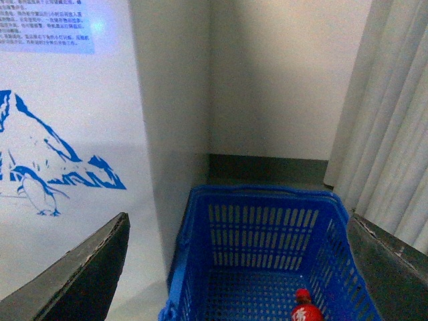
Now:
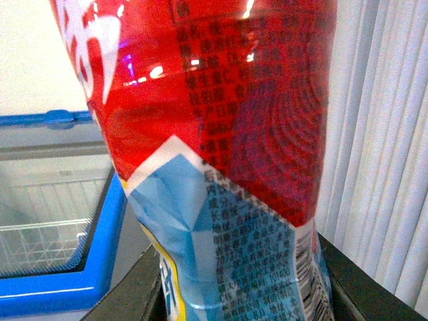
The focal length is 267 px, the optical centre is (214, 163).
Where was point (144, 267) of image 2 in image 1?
on the gripper
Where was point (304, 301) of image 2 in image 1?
moved
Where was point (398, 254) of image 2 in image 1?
out of view
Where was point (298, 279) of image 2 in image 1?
moved
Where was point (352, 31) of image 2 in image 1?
out of view
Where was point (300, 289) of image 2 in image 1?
moved
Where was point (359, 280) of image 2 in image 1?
on the gripper
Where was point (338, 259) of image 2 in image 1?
on the gripper
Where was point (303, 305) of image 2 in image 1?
moved
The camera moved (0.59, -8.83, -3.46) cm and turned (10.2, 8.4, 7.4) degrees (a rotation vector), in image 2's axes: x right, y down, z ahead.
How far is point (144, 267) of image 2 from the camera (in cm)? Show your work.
In image 1: it moves with the camera, so can't triangulate
Depth ≈ 7.2 cm
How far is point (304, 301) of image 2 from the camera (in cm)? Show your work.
In image 1: it moved, so can't triangulate
Depth ≈ 6.5 cm
